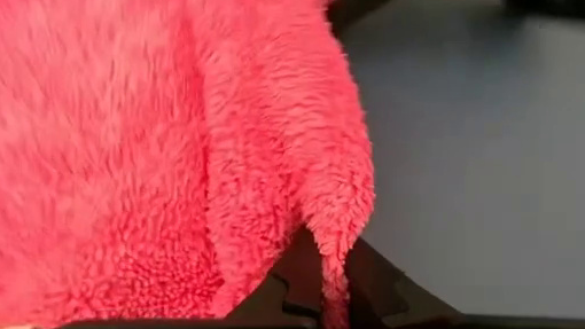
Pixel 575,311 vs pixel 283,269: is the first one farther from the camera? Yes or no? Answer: Yes.
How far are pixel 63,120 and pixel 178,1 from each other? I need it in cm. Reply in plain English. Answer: It comes to 6.3 cm.
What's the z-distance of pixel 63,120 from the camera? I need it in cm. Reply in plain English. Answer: I'd estimate 12.9 cm.
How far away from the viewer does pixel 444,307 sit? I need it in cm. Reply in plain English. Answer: It's 6.1 cm away.
